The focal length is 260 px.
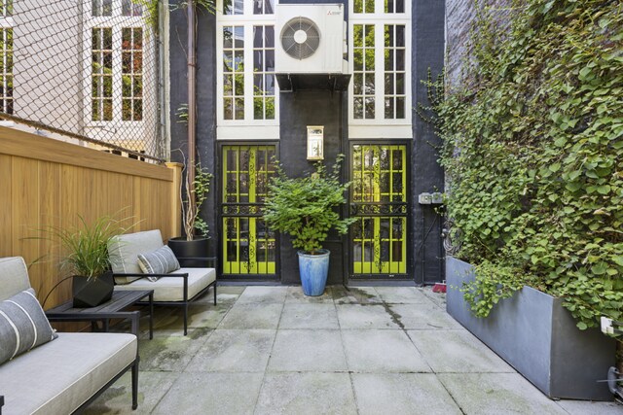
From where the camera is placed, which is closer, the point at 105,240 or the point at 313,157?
the point at 105,240

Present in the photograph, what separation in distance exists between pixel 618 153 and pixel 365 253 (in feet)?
9.66

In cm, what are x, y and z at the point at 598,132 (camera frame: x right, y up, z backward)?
(173, 45, -160)

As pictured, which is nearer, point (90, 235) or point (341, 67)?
point (90, 235)

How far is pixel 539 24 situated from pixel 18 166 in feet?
13.6

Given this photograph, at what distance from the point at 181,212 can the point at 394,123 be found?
353cm

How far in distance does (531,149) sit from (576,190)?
565 millimetres

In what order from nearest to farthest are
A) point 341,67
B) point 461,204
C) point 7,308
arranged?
point 7,308, point 461,204, point 341,67

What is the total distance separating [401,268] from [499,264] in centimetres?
197

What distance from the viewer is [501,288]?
2150mm

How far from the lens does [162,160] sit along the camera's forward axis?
12.5 feet

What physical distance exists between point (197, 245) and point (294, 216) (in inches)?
51.9

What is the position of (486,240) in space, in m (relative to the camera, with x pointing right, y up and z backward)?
(1.69, -0.32, -2.56)

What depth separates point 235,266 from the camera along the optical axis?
4.13m

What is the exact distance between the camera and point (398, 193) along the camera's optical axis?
411cm

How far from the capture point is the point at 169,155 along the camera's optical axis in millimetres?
4039

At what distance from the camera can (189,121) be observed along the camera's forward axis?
3928 millimetres

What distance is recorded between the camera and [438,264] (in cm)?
401

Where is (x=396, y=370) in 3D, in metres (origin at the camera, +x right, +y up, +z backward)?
(0.64, -1.23, -1.98)

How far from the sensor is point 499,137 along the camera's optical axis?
2510mm

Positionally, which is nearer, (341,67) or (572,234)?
(572,234)

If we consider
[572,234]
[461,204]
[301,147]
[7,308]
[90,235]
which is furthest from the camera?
[301,147]

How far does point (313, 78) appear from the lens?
3.63 meters
